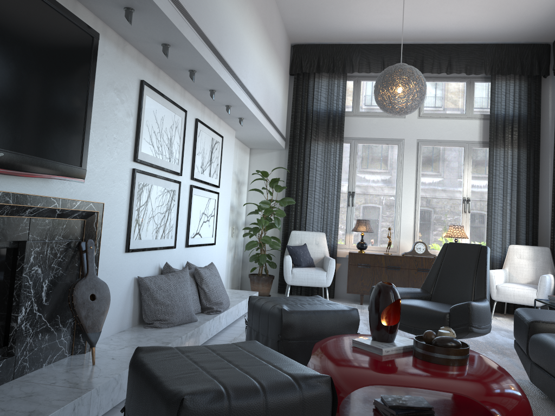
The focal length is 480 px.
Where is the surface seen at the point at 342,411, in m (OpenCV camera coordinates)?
(0.30, 1.03, 2.22)

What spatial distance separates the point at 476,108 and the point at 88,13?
504 cm

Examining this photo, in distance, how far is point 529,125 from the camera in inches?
229

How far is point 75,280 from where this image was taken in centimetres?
239

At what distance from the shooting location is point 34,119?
6.24ft

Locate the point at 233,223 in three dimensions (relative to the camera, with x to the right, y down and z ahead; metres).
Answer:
(-0.53, 0.43, 5.88)

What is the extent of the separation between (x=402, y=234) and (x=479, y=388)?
14.1 ft

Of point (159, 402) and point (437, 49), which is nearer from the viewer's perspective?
point (159, 402)

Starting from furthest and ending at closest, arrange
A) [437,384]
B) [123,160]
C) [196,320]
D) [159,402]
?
[196,320] > [123,160] > [437,384] > [159,402]

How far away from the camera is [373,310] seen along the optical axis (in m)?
2.30

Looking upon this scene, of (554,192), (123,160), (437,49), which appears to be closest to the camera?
(123,160)

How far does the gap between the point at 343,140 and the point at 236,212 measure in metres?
1.71

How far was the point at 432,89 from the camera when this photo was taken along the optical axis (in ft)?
20.3

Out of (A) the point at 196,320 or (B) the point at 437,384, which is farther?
(A) the point at 196,320

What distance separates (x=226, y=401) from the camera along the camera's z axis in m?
1.38

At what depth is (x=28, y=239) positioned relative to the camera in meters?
2.03

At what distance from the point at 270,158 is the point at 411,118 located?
6.25 feet

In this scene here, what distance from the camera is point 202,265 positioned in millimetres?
4438

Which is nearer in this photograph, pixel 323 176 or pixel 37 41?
pixel 37 41

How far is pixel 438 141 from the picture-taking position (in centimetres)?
611

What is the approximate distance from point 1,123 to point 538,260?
5.51 metres

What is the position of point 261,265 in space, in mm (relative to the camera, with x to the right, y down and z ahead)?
(-190, 916, 5713)

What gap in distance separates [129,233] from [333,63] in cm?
415
